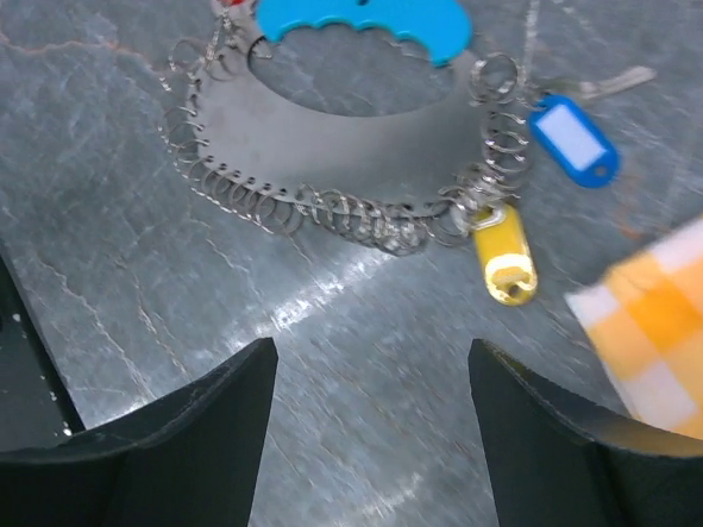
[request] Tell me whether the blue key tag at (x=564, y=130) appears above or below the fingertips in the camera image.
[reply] Above
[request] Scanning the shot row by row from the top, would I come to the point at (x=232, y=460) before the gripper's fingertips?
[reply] No
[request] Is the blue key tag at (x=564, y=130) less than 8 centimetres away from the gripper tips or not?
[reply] No
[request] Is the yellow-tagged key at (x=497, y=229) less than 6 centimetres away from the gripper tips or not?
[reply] No
